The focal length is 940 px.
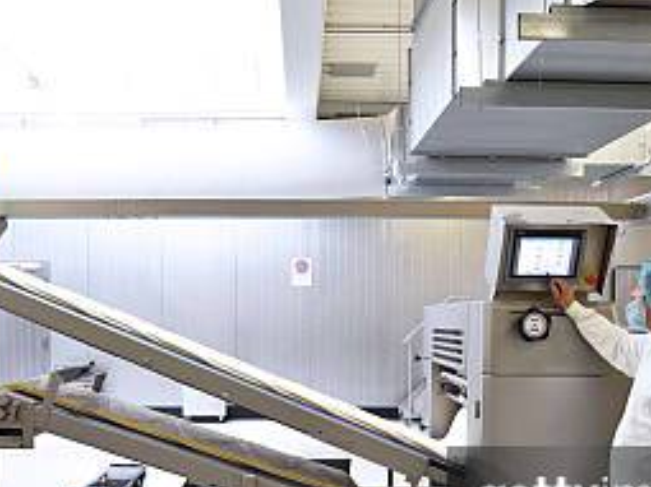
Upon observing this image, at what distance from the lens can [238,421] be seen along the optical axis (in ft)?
33.2

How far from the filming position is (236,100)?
9447 millimetres

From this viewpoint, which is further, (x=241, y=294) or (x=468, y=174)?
(x=241, y=294)

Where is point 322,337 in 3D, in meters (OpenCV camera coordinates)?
(-0.03, 1.06, 10.42)

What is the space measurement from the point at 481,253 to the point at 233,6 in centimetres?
400

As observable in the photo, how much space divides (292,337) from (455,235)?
2135mm

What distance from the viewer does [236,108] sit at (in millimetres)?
9312

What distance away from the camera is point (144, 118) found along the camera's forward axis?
9.33 meters

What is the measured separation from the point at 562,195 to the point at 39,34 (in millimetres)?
5153

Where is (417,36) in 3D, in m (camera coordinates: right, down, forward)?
(0.56, -1.24, 5.94)

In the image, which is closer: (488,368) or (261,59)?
(488,368)

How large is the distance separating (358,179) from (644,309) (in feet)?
19.6

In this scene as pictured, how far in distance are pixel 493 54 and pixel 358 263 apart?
239 inches

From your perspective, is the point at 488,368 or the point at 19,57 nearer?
the point at 488,368

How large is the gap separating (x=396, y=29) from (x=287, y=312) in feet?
11.9

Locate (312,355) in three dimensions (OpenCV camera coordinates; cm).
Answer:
(-14, 126, 1041)

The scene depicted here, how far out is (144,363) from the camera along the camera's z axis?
13.1ft

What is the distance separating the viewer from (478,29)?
4589 millimetres

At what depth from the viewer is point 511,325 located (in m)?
3.73

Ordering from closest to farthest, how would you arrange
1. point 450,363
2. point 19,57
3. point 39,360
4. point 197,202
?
1. point 450,363
2. point 197,202
3. point 19,57
4. point 39,360

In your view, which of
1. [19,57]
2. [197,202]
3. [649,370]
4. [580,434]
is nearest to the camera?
[649,370]

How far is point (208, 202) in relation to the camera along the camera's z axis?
7.01 m

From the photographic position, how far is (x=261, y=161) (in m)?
9.08
